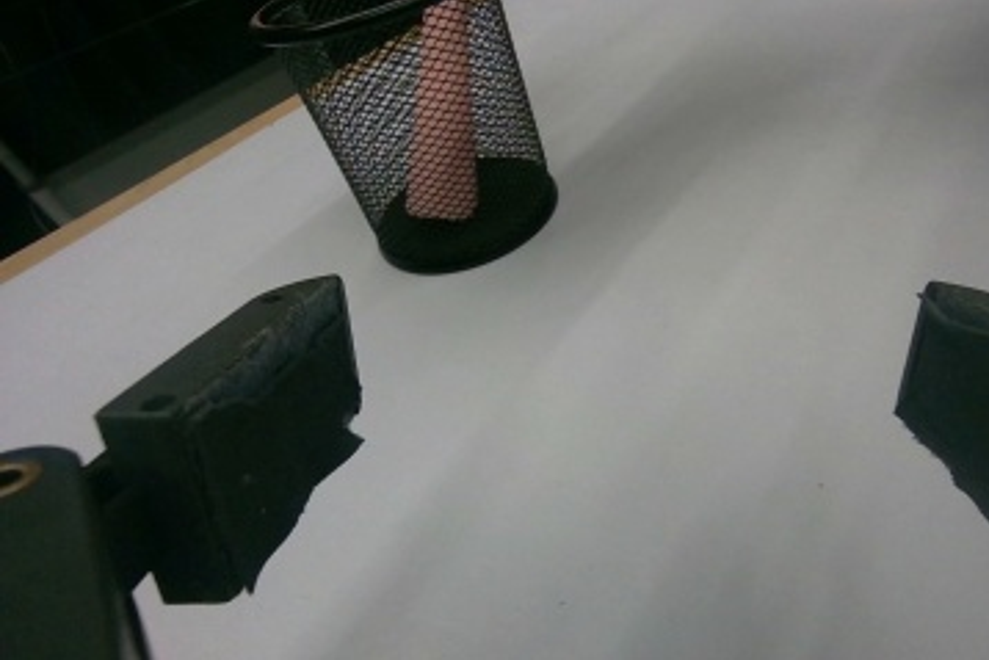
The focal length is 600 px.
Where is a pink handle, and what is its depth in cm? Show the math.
Position in the image: (446, 114)
Opposite edges: (416, 106), (473, 111)
Size in the image = sqrt((473 - 416)^2 + (111 - 106)^2) = 57 px
Actual size ≈ 2.0 cm
Depth = focal length * actual size / size in the image = 600 * 2.0 / 57 = 21.1 cm
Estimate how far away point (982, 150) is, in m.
0.233
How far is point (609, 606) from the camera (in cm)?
13.6
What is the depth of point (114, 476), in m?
0.062
